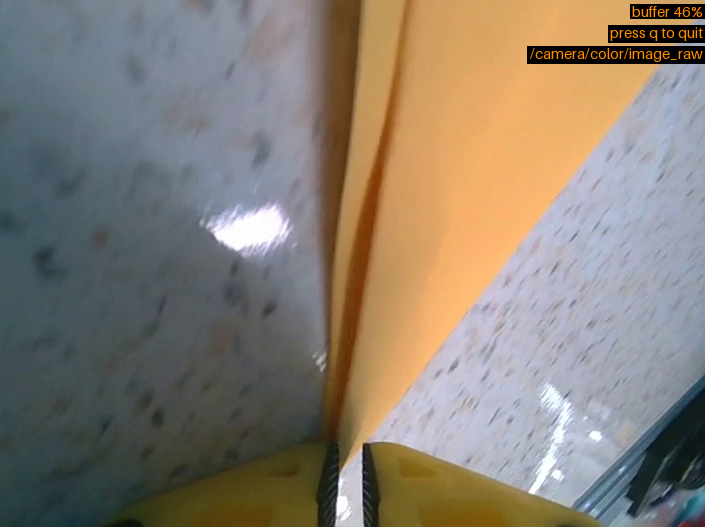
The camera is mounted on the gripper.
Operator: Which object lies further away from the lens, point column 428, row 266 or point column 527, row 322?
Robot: point column 527, row 322
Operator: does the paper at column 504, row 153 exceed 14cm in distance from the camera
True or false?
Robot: False
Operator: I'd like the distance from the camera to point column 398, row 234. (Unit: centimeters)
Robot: 7.9
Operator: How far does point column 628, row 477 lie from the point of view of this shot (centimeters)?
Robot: 32.2
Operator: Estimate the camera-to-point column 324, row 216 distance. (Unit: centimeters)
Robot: 6.9
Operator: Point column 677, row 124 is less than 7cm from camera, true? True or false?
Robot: False
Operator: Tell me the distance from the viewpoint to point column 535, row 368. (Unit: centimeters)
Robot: 14.0
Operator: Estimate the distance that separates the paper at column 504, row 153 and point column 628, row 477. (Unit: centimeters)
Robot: 31.3
